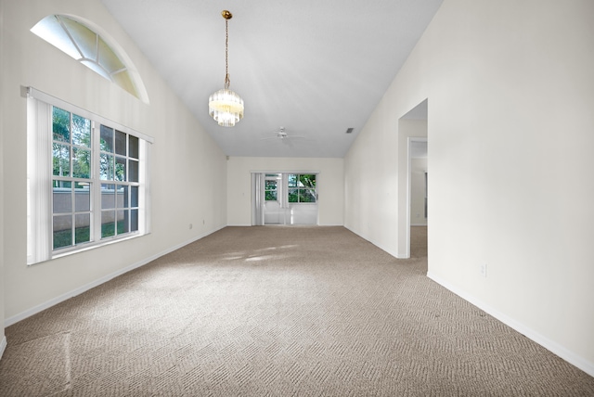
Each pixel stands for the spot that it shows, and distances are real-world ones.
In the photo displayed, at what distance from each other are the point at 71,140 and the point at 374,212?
5.03m

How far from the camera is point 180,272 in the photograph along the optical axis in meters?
3.63

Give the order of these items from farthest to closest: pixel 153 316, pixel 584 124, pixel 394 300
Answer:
pixel 394 300
pixel 153 316
pixel 584 124

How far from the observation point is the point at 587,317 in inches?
63.6

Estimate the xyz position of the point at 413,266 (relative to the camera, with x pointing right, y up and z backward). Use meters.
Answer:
(1.70, -1.00, -3.96)

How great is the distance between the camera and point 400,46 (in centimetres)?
393

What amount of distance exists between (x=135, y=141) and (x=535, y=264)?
187 inches

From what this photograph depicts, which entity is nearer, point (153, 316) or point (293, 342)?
point (293, 342)

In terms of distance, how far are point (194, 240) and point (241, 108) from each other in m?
3.62

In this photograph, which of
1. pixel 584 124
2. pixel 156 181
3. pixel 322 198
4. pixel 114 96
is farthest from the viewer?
pixel 322 198

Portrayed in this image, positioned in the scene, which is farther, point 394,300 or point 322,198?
point 322,198

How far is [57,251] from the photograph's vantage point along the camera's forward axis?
2656 millimetres

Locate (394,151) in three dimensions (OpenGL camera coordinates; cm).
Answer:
(166, 80, -459)

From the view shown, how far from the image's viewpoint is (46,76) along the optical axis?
2.41 metres

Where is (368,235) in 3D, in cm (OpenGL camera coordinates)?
(164, -85, -624)

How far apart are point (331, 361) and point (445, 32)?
360cm

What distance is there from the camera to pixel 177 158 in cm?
514

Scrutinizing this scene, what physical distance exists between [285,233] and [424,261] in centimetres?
404

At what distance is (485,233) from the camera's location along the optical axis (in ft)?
8.10

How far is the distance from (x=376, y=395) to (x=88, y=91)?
3.74 metres

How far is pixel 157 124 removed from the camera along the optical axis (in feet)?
14.4

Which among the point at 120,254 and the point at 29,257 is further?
the point at 120,254

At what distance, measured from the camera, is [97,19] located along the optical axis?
3.09 m
